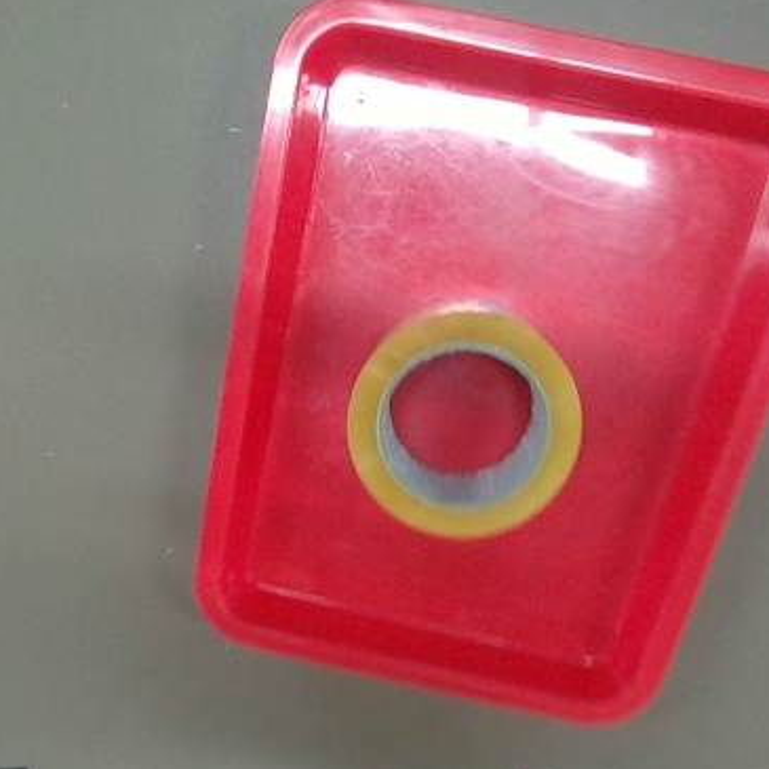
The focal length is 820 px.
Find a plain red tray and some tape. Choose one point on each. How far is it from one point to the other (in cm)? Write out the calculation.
Plain red tray: pixel (647, 201), depth ~ 39.1 cm
Tape: pixel (445, 504), depth ~ 41.5 cm
Offset in the image plane ~ 17.5 cm
Depth offset = 41.5 - 39.1 = 2.4 cm
Distance = sqrt(offset in the image plane**2 + depth offset**2) = sqrt(17.5**2 + 2.4**2) = 17.7 cm
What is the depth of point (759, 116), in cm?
35.7
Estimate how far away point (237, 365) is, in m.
0.413
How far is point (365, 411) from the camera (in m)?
0.404
